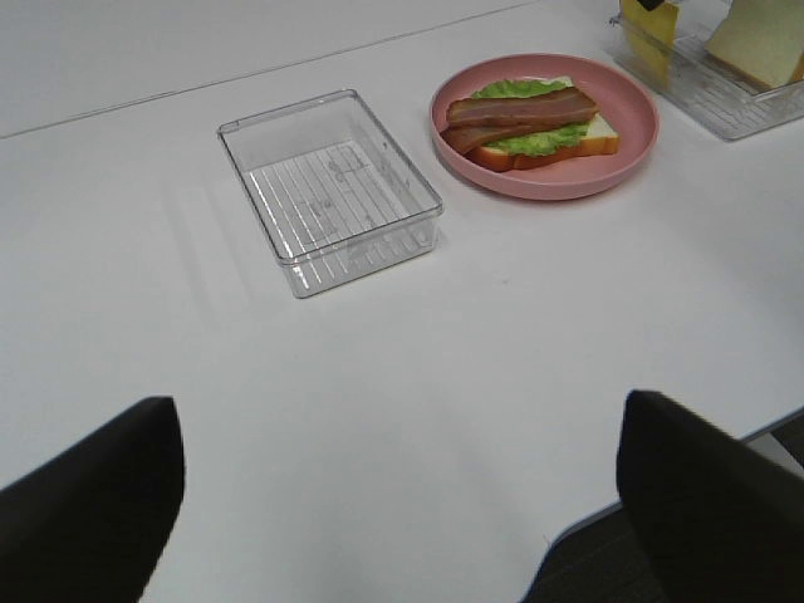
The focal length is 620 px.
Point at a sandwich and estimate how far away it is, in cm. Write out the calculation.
Location: (518, 124)
Edge pixels: (441, 132), (602, 116)
Size in pixels = √((602 − 441)² + (132 − 116)²) = 162 px
Physical size ≈ 15.1 cm
Depth = focal length × physical size / size in pixels = 620 × 15.1 / 162 = 57.8 cm
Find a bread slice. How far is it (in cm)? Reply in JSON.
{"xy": [758, 40], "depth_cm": 62.7}
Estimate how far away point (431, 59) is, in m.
0.71
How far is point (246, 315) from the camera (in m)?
0.47
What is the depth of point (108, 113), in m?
0.66
